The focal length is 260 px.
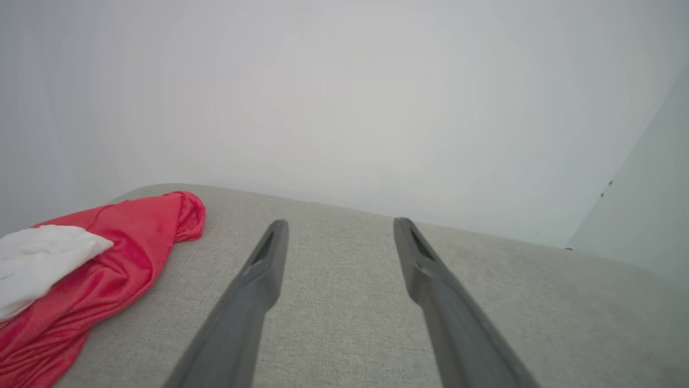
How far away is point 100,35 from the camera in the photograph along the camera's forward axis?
19.20 inches

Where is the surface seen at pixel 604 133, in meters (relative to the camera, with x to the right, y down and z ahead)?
(0.613, -0.173, 0.595)

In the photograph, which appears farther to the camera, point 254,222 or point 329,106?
point 329,106

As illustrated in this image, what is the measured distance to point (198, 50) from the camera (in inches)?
19.98

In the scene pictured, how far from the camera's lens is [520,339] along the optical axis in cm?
28.1

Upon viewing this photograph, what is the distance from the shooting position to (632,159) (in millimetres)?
680

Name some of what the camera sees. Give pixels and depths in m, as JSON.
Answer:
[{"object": "garment", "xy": [108, 264], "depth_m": 0.237}]

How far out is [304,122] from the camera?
0.572 meters

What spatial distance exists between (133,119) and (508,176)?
877mm

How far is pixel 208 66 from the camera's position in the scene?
519mm

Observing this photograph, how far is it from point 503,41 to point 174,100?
2.256 feet

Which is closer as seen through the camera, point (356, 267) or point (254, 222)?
point (356, 267)

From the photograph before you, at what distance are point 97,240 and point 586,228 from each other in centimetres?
111.5

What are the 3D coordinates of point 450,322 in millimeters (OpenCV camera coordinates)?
(26, 28, 64)

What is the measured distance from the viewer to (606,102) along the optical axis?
563 mm

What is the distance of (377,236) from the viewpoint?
417 mm

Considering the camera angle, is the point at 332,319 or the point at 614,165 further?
the point at 614,165

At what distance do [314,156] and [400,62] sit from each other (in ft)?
0.868
